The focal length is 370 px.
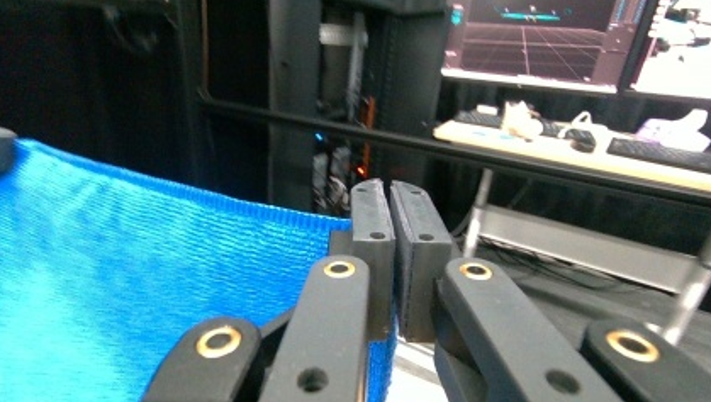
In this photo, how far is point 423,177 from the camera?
146.7 centimetres

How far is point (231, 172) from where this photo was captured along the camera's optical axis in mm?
1553

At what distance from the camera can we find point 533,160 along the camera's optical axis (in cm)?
90.4

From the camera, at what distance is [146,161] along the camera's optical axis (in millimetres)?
1362

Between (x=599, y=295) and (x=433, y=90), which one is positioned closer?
(x=433, y=90)

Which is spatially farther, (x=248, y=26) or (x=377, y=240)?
(x=248, y=26)

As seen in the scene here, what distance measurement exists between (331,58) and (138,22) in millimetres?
871

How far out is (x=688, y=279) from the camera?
1235 mm

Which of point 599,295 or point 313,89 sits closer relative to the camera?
point 313,89

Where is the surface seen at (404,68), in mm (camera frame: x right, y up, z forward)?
(223, 598, 1661)

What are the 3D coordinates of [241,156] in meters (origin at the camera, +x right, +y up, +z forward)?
(-0.475, 0.185, 1.541)

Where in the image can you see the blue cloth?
(141, 277)

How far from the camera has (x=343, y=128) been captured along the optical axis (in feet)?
3.495

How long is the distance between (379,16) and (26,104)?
55.73 inches

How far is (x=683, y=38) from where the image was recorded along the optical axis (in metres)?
1.076

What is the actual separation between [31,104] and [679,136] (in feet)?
6.029

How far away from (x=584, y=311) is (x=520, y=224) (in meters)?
0.474

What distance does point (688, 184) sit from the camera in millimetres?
855
